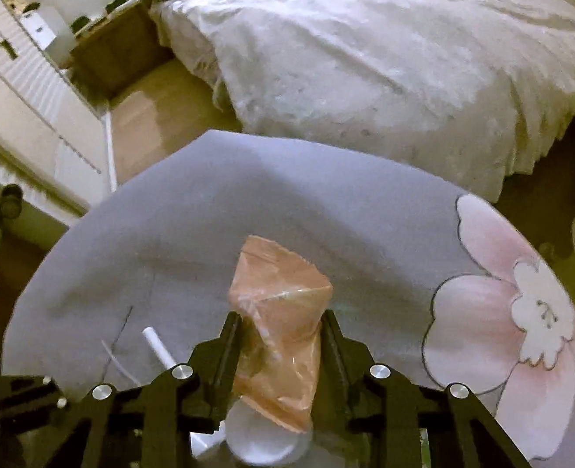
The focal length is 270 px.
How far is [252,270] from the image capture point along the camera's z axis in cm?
12.5

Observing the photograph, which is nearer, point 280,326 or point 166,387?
point 166,387

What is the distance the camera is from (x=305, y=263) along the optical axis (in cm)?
12.1

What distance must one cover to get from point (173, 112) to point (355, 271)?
4.115ft

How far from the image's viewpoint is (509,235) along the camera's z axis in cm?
12.0

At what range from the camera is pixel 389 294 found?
123 mm

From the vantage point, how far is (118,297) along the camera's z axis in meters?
0.15

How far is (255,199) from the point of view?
152mm

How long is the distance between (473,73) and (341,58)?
186 millimetres

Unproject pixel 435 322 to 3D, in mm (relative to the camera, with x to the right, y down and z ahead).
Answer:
(73, 41, 113)

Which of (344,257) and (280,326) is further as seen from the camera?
(344,257)

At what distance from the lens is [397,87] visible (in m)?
0.25

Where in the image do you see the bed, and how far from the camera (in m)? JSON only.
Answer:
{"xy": [385, 52], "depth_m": 0.274}

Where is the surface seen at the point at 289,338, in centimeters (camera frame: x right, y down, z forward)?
(0.1, 4.2, 10.4)

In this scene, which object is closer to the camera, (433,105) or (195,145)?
(195,145)

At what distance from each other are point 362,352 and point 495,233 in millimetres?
107

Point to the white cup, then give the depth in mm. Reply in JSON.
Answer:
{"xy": [266, 442], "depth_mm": 87}

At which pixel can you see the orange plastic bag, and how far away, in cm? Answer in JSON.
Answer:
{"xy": [284, 315], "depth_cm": 10.7}

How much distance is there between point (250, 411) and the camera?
0.309 feet

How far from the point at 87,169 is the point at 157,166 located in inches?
37.64
